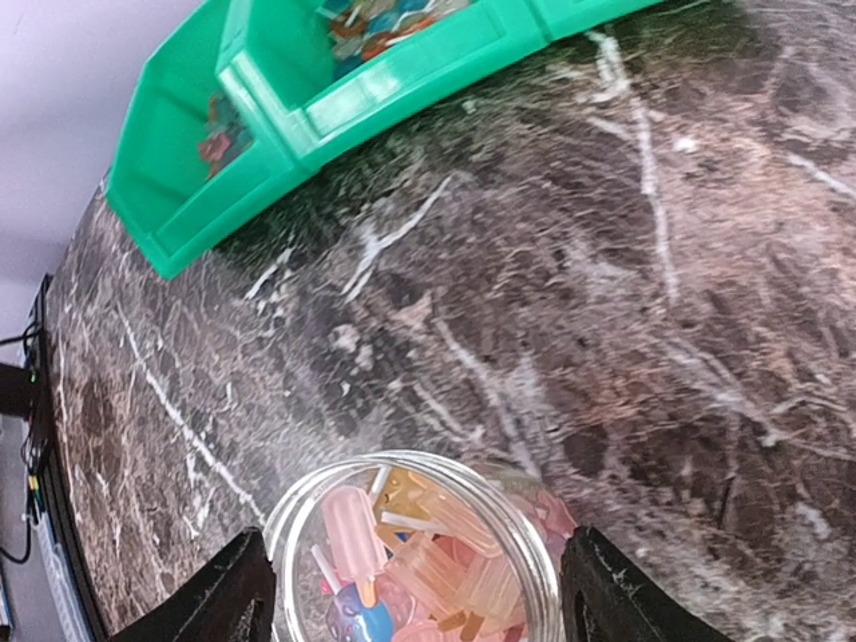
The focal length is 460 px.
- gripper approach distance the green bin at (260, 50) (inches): 6
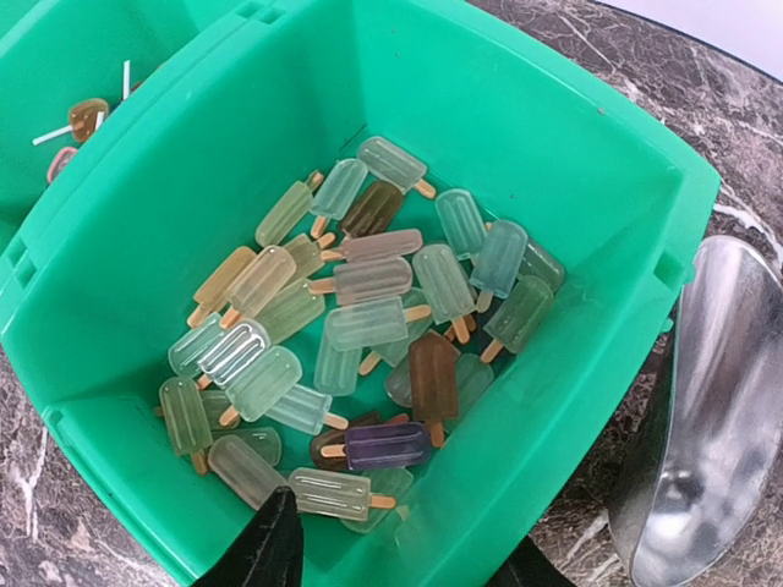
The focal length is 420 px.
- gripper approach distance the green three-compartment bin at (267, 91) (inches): 2
